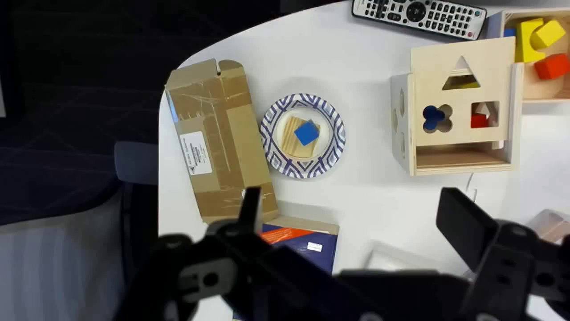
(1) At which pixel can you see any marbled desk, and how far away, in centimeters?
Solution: not in this picture
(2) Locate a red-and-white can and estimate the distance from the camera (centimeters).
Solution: not in view
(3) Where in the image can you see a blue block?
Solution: (307, 132)
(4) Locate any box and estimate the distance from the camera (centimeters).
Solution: (462, 113), 44 centimeters
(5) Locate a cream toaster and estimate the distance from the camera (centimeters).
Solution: not in this picture
